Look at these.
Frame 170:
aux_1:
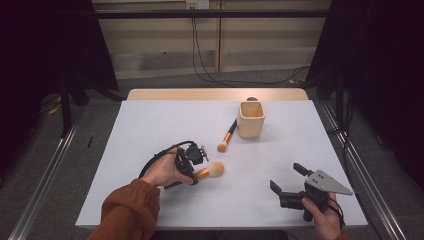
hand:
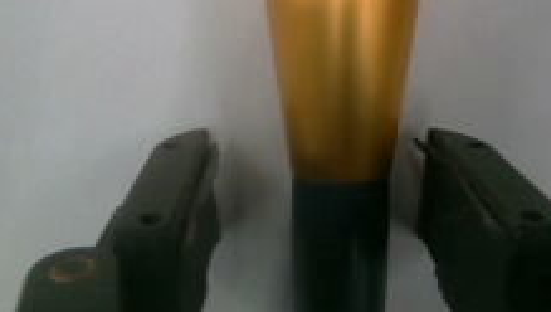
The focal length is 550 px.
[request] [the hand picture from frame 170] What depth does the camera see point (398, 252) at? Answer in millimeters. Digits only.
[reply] 109
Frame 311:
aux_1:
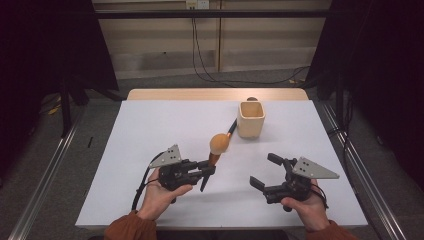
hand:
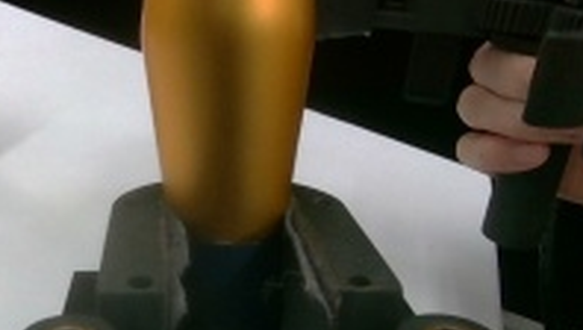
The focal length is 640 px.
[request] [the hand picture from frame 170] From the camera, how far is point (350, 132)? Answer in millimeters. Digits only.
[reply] 84
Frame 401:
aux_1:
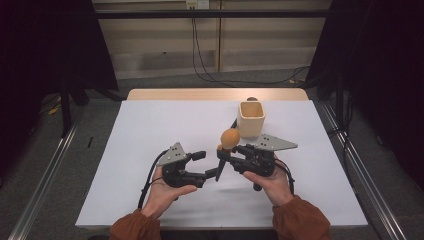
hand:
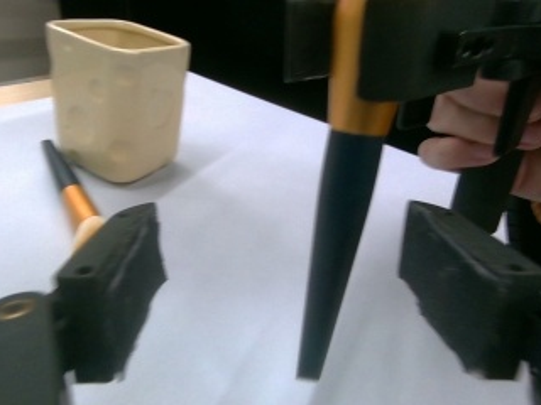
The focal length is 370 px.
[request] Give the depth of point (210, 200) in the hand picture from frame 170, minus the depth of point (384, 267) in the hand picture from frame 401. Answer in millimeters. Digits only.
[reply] -202
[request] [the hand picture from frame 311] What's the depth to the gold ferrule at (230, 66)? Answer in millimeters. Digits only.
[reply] 73
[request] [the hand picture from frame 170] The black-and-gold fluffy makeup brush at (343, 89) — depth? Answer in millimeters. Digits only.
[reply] 82
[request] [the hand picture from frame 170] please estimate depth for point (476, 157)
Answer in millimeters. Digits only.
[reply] 81
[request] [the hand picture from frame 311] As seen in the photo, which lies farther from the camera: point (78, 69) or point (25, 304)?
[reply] point (78, 69)
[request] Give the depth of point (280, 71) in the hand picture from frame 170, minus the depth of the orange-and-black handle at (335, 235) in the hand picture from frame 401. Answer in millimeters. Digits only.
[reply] -31
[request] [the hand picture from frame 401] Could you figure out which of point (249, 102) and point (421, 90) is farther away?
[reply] point (249, 102)
